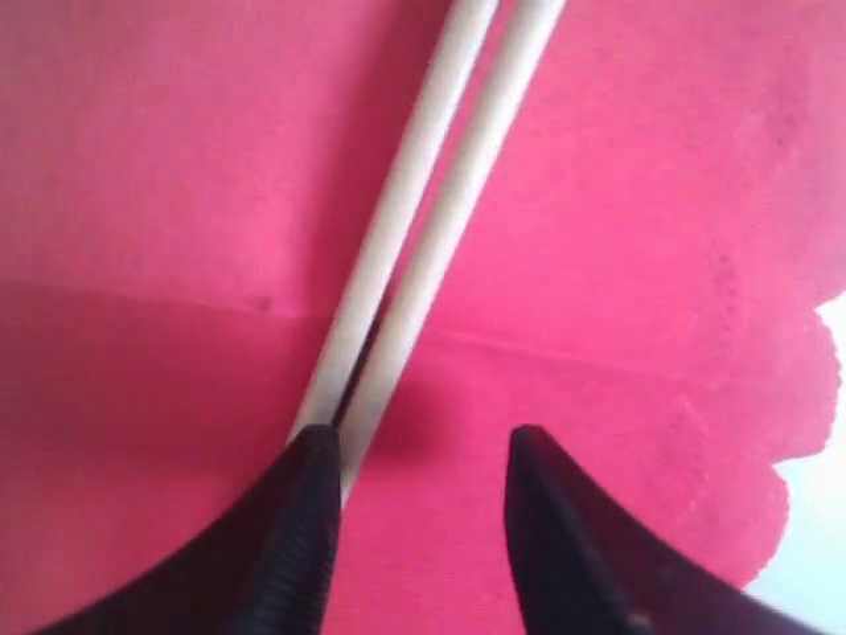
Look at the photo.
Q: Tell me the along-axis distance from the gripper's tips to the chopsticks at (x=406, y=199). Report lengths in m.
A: Approx. 0.016 metres.
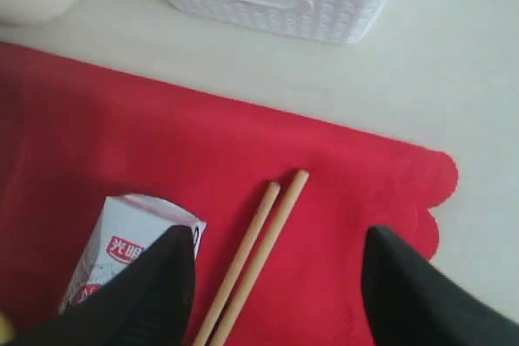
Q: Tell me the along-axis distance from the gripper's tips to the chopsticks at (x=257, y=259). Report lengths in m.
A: Approx. 0.098 metres.
